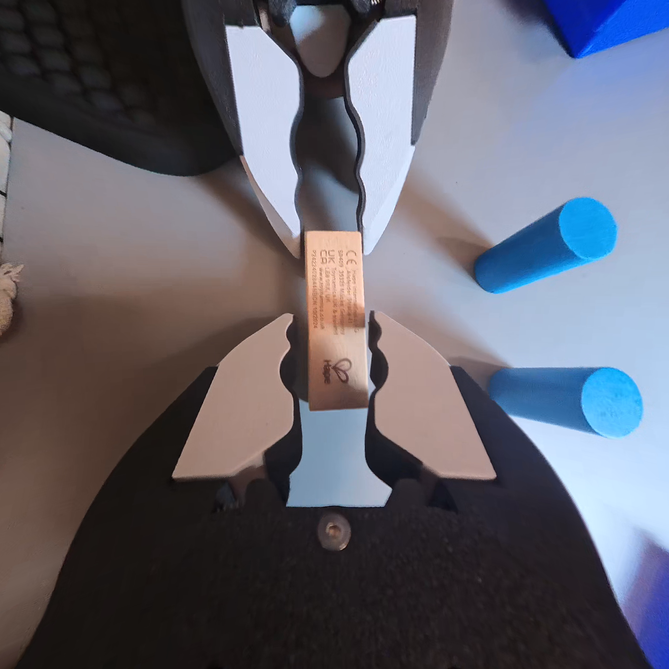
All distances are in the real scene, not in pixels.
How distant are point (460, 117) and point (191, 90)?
0.566 feet

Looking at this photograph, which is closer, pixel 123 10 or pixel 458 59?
pixel 123 10

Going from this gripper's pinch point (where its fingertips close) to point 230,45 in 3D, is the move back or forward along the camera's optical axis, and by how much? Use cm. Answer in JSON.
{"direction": "back", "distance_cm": 3.8}

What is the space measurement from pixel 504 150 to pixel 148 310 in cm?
25.5

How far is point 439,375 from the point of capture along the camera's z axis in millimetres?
90

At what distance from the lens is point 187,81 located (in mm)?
157

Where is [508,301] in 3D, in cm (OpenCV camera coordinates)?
(11.4, -2.1, 18.4)

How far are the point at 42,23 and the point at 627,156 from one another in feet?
1.243

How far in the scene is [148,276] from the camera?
16.2 cm

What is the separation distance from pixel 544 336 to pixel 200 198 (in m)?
0.234

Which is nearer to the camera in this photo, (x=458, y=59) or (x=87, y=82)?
(x=87, y=82)

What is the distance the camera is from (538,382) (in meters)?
0.140

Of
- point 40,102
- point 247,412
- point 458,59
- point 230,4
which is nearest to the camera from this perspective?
point 247,412

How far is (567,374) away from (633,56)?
28.1 centimetres

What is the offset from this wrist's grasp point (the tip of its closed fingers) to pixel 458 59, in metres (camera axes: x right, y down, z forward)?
(0.089, -0.188, 0.056)

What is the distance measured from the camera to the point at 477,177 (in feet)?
0.629

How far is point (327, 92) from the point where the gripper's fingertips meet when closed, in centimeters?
12.6

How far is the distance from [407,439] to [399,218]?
153 millimetres

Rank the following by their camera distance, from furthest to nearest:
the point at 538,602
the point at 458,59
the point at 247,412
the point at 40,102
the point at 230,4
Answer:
the point at 458,59 > the point at 40,102 > the point at 230,4 > the point at 247,412 > the point at 538,602

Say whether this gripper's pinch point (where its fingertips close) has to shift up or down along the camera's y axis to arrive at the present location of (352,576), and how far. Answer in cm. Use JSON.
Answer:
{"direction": "down", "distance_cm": 4.6}

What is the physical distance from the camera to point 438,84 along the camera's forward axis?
19.7cm

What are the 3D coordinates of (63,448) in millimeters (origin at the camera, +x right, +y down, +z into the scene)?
(-142, 60, 147)

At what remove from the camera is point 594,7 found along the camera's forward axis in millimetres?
178

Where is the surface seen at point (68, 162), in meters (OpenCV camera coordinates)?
(-0.155, -0.100, 0.163)

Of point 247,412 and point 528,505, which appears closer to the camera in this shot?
point 528,505

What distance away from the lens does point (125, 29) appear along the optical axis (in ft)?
0.511

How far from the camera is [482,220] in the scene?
0.618 ft
